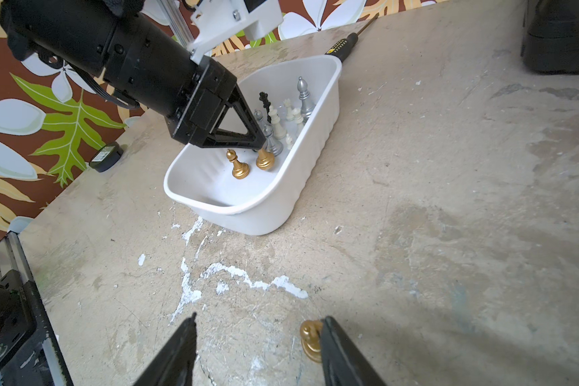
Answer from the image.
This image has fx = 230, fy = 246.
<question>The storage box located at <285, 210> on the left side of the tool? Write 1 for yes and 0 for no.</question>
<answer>0</answer>
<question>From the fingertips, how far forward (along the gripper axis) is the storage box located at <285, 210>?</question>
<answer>14.0 cm</answer>
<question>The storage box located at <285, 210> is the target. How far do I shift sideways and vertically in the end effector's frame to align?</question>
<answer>2.7 cm to the right / 2.3 cm down</answer>
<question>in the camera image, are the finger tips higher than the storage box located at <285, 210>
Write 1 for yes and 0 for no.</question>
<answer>0</answer>
